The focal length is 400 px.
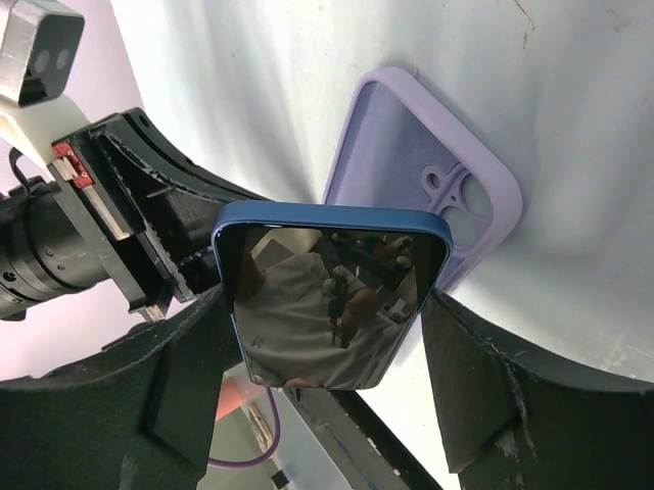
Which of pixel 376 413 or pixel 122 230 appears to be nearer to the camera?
pixel 122 230

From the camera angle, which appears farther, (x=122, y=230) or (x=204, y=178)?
(x=204, y=178)

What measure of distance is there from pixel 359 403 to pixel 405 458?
0.06 meters

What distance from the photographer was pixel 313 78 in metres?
0.19

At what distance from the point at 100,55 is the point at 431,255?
0.56m

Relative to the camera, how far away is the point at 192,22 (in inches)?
11.15

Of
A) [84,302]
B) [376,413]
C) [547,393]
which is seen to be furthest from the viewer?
[84,302]

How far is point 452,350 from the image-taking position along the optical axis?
0.361ft

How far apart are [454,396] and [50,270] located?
0.21 meters

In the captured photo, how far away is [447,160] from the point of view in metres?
0.14

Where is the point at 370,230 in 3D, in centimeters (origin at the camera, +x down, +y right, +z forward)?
(-0.4, 1.3, 11.6)

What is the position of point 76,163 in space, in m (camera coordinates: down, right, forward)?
(-0.035, -0.110, 0.176)

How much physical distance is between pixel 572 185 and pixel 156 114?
48.7 centimetres

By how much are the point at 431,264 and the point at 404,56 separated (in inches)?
2.86

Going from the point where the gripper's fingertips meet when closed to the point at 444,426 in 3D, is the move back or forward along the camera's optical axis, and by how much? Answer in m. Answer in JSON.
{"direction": "back", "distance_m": 0.030}

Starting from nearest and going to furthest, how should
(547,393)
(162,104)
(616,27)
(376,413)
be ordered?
(547,393), (616,27), (376,413), (162,104)

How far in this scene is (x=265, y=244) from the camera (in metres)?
0.12

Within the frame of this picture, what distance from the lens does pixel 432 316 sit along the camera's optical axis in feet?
0.43

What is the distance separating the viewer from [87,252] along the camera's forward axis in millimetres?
204

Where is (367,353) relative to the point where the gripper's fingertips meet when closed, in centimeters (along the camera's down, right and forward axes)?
(2.9, 1.9, 1.6)

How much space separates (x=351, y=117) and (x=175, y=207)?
0.344ft

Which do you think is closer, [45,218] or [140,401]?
[140,401]

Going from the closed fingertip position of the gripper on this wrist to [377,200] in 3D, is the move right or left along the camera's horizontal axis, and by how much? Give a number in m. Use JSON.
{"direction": "right", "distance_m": 0.025}

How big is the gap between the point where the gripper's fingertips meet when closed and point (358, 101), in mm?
76

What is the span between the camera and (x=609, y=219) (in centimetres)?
10.2

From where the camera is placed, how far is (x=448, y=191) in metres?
0.14

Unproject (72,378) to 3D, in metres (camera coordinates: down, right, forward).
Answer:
(0.023, -0.043, 0.067)
